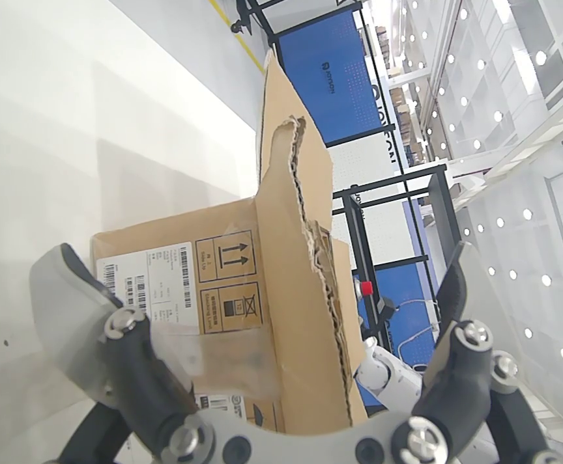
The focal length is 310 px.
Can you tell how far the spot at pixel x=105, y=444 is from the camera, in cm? 8.7 cm
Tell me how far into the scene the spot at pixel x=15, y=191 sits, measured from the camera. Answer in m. 0.227 m
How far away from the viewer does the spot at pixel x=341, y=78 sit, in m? 3.478 m
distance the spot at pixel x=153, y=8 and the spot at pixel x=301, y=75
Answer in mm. 2349 mm
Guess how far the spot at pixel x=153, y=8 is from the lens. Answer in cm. 159.3 cm
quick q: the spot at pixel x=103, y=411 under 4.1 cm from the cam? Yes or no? No
